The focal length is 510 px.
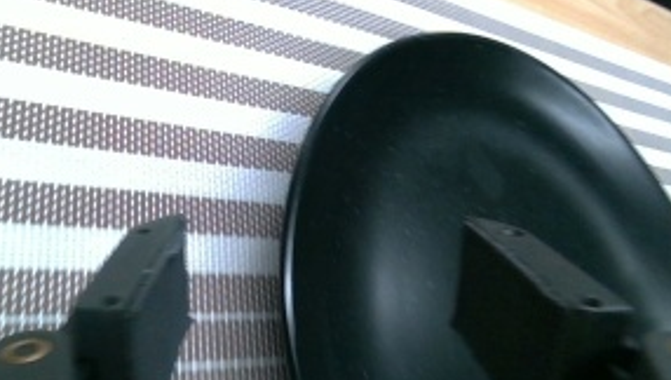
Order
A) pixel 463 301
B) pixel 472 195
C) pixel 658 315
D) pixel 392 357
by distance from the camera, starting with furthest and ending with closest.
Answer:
pixel 658 315 → pixel 472 195 → pixel 392 357 → pixel 463 301

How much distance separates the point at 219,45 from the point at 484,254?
0.113 meters

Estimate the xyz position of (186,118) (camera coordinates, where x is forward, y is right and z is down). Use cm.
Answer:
(15.0, -4.5, -2.1)

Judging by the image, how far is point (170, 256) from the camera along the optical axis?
0.083 meters

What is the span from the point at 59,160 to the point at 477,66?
151mm

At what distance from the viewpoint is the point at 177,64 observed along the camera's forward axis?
0.509 feet

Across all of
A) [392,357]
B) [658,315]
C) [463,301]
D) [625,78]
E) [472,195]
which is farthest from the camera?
[625,78]

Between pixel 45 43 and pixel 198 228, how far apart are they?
6.6cm

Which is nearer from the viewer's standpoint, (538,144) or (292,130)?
(292,130)

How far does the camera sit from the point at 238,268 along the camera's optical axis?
0.467 ft

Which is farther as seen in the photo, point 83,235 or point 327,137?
point 327,137

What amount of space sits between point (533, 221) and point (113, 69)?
0.168 m

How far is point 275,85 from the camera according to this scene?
174 millimetres

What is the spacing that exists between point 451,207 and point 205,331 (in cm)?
10.3

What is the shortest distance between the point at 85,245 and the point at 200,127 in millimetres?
50

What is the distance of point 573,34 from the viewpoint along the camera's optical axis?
0.314 meters

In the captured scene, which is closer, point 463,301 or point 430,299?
point 463,301

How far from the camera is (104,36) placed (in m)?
0.144

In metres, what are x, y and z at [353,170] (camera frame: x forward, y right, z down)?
(0.164, 0.005, -0.006)

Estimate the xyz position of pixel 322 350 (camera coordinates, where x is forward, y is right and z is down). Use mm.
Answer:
(134, -4, 43)

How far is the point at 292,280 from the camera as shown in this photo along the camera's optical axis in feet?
0.403

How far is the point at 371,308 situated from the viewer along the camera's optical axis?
0.511ft

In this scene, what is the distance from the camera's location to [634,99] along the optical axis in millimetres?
326
